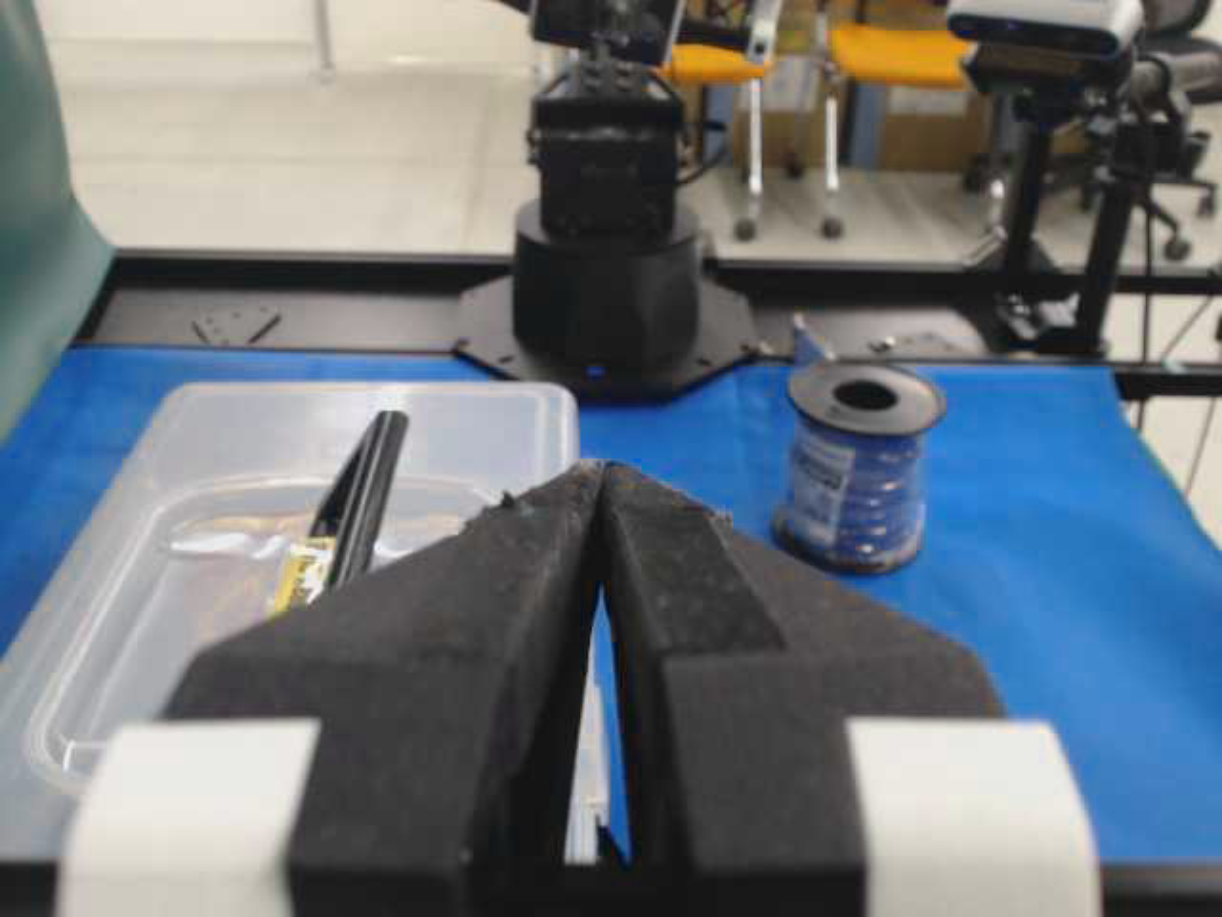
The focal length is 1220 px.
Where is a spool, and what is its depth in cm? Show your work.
Position in the image: (860, 465)
Edge pixels: (790, 445), (924, 468)
Span in the image = sqrt((924 - 790)^2 + (468 - 445)^2) = 136 px
Actual span: about 6.7 cm
Depth = focal length * actual span / span in the image = 1220 * 6.7 / 136 = 60.1 cm
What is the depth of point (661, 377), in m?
0.764
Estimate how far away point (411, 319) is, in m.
0.859
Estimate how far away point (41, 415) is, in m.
0.733
